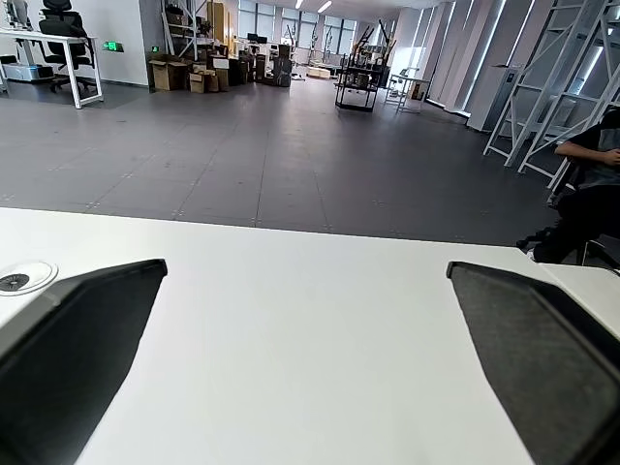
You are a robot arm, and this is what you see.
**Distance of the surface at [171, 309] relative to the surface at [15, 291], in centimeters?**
about 15.5 cm

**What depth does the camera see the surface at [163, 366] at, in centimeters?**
about 24.9 cm

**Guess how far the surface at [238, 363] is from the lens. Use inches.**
about 10.3 in

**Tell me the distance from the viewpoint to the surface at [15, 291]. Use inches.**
about 11.4 in

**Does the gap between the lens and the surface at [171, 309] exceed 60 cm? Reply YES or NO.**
NO

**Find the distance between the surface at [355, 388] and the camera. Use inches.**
about 10.2 in

